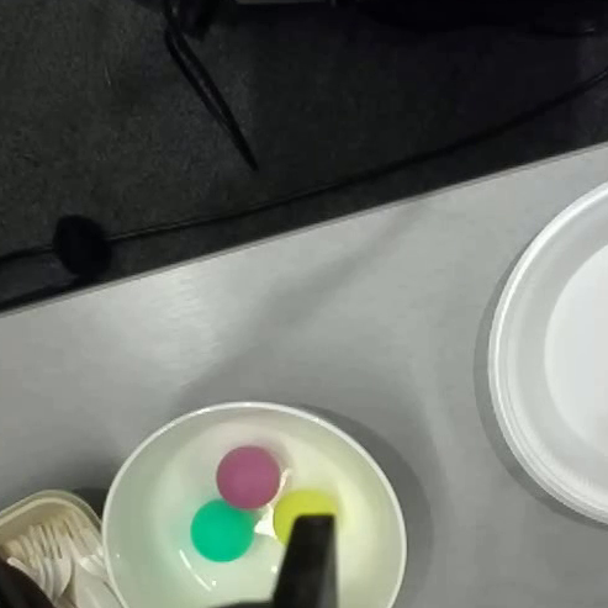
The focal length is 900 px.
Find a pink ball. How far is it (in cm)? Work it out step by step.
Position in the image: (249, 477)
Endpoints: (216, 477), (283, 477)
Apparent span = 283 - 216 = 67 px
Physical span ≈ 4.0 cm
Depth = focal length · physical span / apparent span = 900 · 4.0 / 67 = 53.7 cm
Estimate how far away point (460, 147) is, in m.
1.270
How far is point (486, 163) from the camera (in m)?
1.266
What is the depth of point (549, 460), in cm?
56.3
